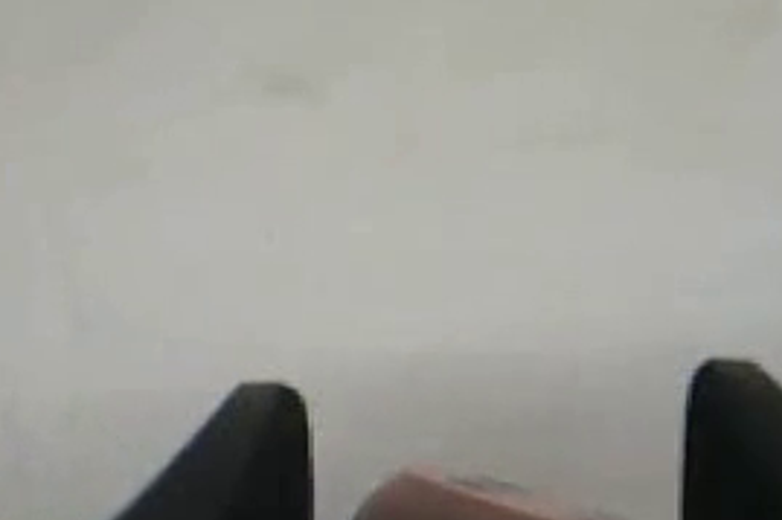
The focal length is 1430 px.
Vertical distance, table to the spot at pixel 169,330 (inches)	0.0
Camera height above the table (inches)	8.6
